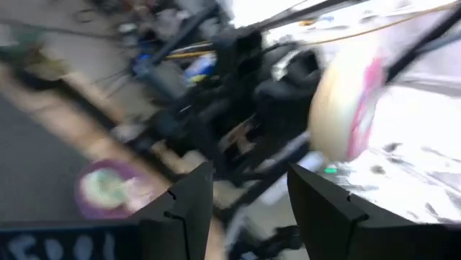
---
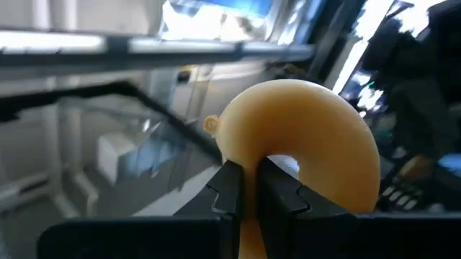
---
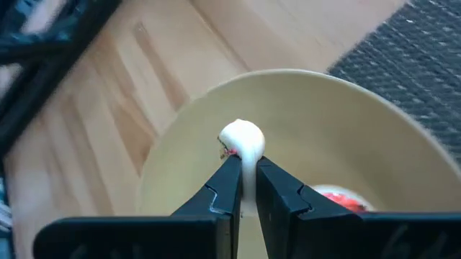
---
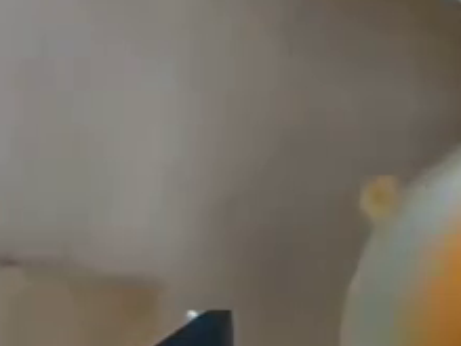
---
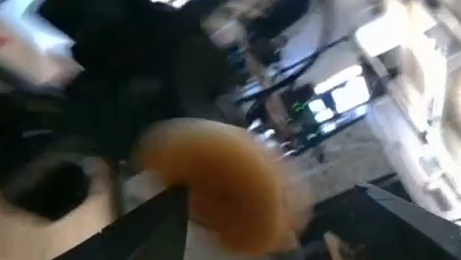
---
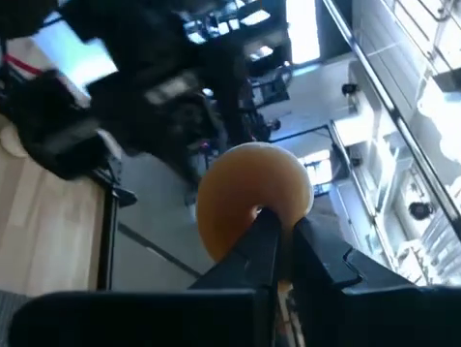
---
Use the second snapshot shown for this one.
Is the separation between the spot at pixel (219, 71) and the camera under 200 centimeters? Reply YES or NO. NO.
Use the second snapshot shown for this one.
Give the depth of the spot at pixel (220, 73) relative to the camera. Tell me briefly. 283.5 centimeters.
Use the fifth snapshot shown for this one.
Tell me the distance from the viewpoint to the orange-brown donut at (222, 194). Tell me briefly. 11.3 centimeters or so.
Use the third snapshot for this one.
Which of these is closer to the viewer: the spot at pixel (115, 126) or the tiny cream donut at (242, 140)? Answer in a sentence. The tiny cream donut at (242, 140) is closest.
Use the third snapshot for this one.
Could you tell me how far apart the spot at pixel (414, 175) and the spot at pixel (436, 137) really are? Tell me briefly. ~2.9 centimeters
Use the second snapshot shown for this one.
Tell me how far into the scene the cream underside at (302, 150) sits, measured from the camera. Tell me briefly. Approximately 10.3 centimeters.
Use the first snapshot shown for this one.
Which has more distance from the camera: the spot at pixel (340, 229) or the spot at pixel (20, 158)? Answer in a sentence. The spot at pixel (20, 158) sits farther back.
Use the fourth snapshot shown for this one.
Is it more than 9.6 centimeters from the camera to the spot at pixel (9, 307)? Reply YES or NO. YES.
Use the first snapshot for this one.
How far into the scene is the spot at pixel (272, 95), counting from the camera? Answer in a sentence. Its depth is about 19.6 centimeters.
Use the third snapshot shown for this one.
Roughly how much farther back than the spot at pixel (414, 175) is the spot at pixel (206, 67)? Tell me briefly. Approximately 9.2 centimeters.
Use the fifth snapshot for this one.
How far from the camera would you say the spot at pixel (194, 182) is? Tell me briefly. Roughly 11.4 centimeters from the viewpoint.
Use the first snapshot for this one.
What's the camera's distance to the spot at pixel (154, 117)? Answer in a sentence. It's 64.0 centimeters away.
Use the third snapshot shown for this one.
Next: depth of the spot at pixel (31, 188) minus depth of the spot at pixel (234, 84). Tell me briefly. Roughly 16.3 centimeters farther from the camera.
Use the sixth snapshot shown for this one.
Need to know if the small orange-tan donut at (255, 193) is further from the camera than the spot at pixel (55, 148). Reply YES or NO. NO.
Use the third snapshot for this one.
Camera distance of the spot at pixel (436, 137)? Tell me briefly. Roughly 12.1 centimeters.
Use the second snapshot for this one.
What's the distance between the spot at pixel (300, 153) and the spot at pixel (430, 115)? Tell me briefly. Close to 15.4 centimeters.
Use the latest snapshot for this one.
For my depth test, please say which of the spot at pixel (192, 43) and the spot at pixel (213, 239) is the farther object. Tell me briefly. The spot at pixel (192, 43), by depth.
